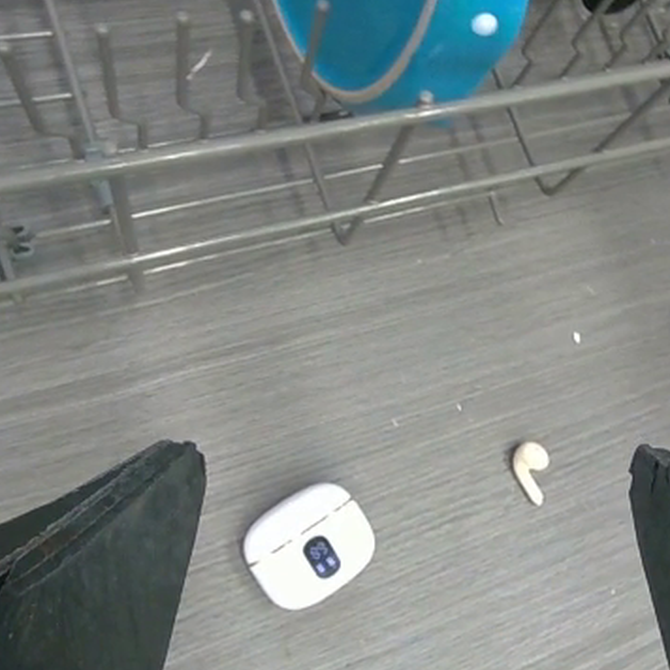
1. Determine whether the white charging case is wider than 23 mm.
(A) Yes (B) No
(A)
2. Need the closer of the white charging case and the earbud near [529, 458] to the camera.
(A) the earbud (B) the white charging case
(B)
